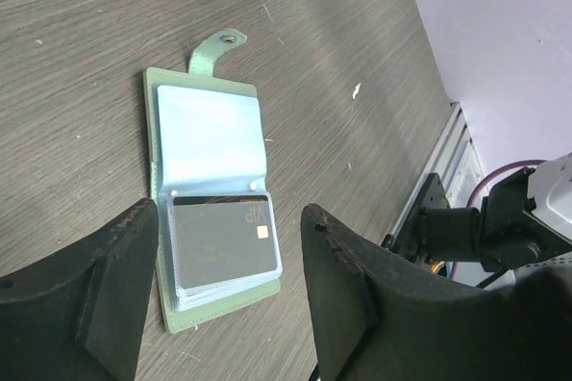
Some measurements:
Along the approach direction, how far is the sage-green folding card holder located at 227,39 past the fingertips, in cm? 14.7cm.
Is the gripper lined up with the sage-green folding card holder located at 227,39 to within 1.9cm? No.
